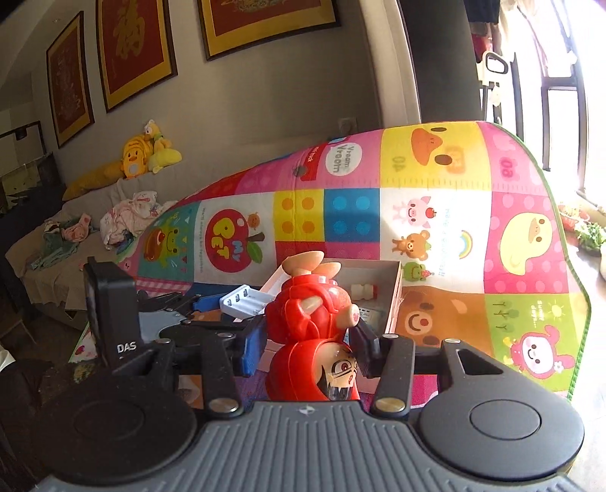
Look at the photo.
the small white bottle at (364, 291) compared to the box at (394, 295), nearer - the box
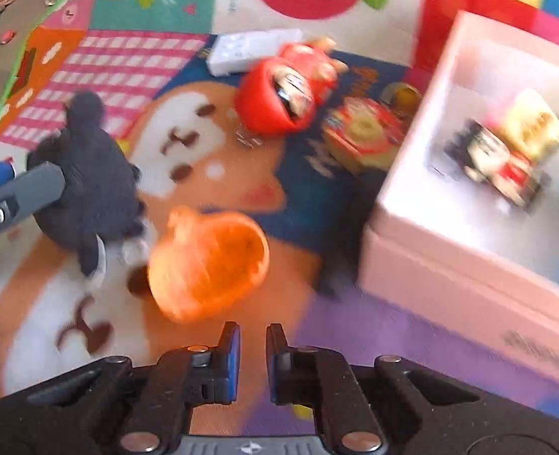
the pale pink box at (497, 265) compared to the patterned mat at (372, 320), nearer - the pale pink box
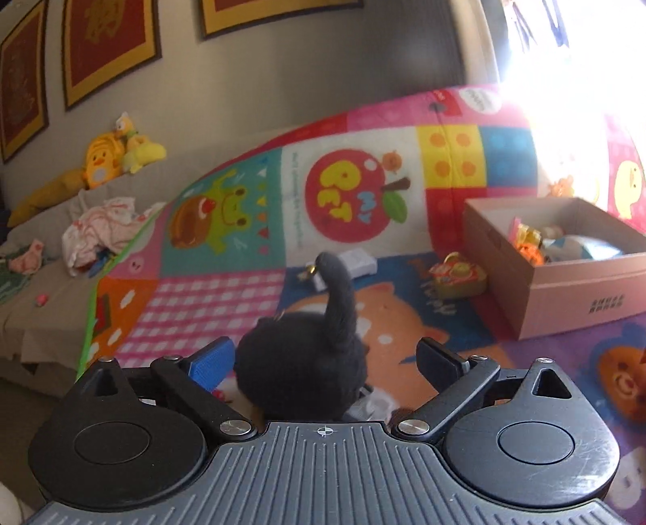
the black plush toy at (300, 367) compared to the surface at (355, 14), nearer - the black plush toy at (300, 367)
